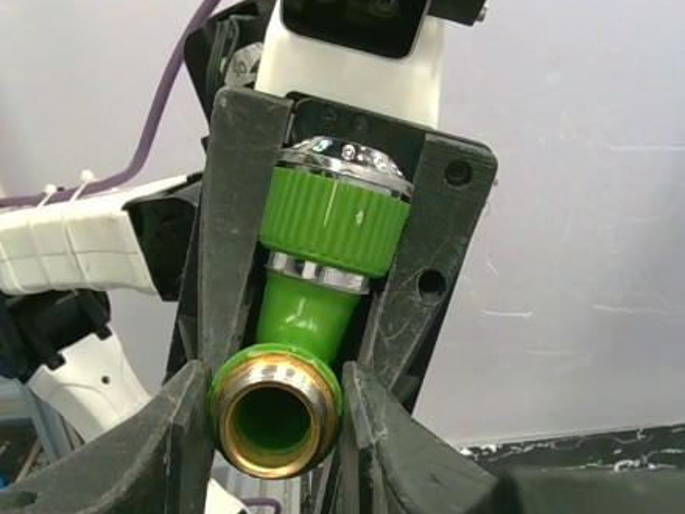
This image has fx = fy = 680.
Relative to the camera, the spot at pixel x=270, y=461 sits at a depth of 136 mm.
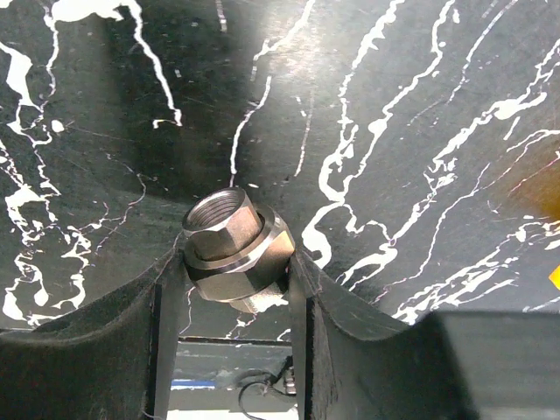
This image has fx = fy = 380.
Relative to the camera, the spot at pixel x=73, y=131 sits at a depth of 133 mm.
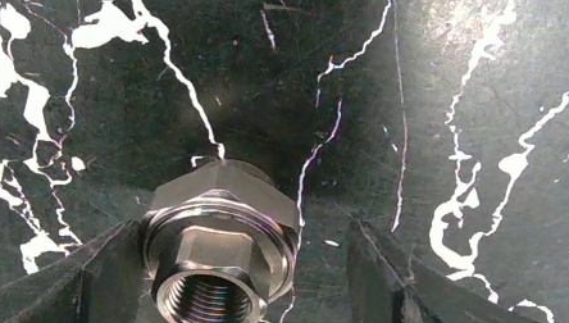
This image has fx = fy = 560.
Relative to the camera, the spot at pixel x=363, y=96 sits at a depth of 143 mm.
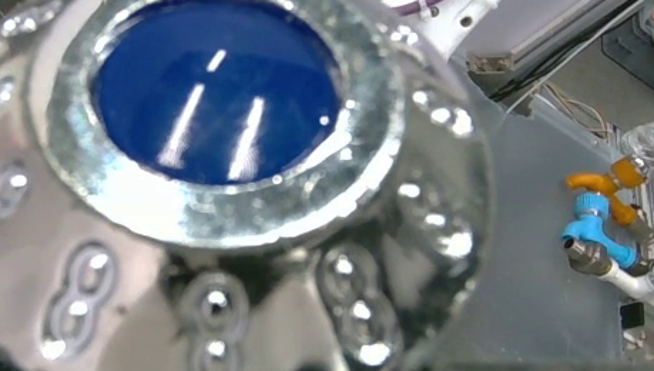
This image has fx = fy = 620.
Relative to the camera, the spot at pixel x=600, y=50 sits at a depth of 2910 mm.
